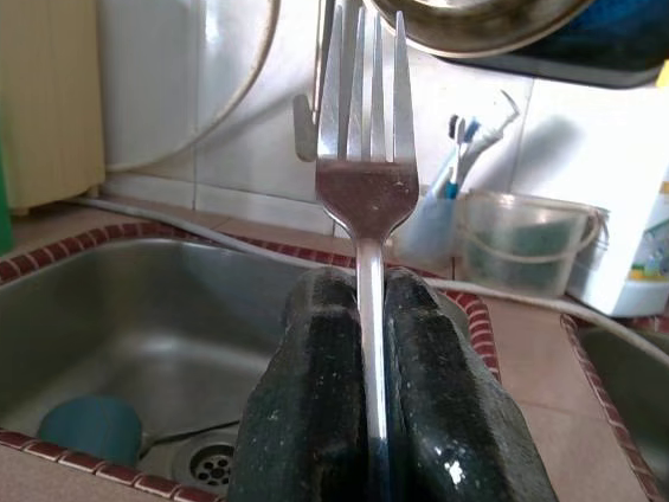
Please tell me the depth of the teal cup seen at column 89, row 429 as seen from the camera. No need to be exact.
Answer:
about 36 centimetres
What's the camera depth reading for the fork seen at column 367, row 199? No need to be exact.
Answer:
about 11 centimetres
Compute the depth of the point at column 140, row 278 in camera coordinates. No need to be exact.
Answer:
about 54 centimetres
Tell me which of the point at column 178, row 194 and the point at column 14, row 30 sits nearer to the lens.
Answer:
the point at column 14, row 30
